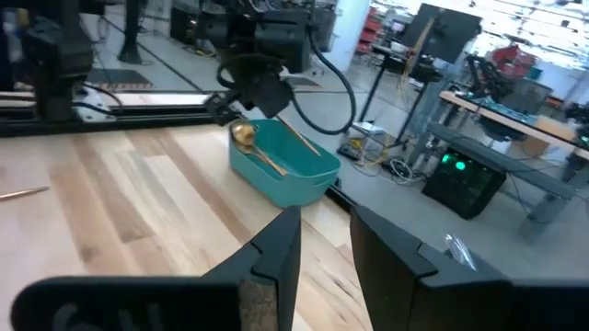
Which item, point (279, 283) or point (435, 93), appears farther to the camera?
point (435, 93)

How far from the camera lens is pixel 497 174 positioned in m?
2.419

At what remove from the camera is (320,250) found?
1.511 feet

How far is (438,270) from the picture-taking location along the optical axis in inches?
2.42

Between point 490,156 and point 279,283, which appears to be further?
point 490,156

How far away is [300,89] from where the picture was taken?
4258 millimetres

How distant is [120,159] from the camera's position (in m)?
0.503

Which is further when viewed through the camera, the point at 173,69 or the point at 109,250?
the point at 173,69

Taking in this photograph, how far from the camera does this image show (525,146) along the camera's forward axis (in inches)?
105.68

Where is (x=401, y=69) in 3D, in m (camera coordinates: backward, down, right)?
(-2.944, -0.950, 1.006)

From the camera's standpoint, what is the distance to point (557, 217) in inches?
96.01

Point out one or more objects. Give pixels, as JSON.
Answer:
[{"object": "teal bin", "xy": [280, 170]}]

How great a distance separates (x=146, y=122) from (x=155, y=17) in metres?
5.061

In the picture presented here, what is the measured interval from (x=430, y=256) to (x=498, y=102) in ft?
10.958

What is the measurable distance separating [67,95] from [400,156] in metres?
3.102

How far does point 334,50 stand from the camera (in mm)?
5267

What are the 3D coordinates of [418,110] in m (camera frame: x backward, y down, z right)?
(-3.147, -0.577, 1.249)

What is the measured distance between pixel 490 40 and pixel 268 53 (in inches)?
152.98
